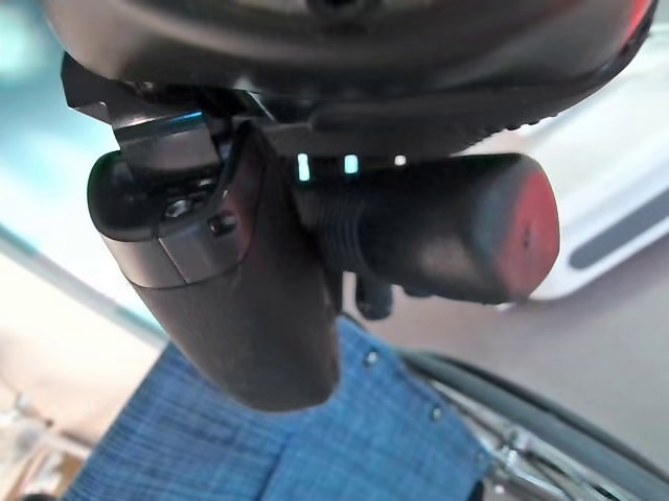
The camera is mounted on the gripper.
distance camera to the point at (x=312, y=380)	9.4 centimetres.
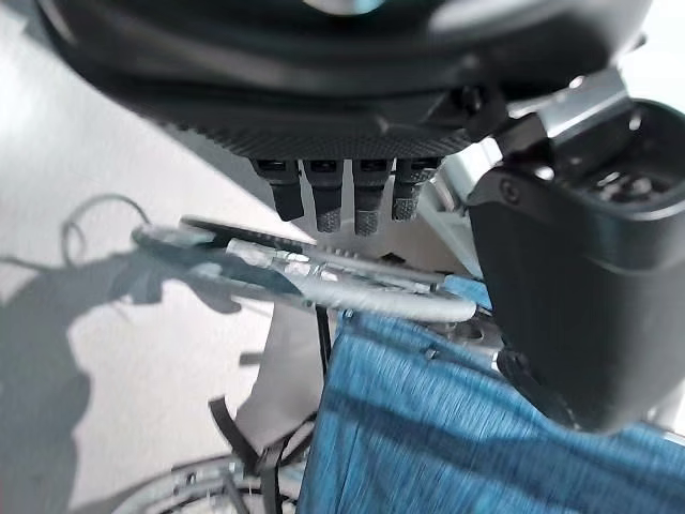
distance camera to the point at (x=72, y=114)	48.7 centimetres.
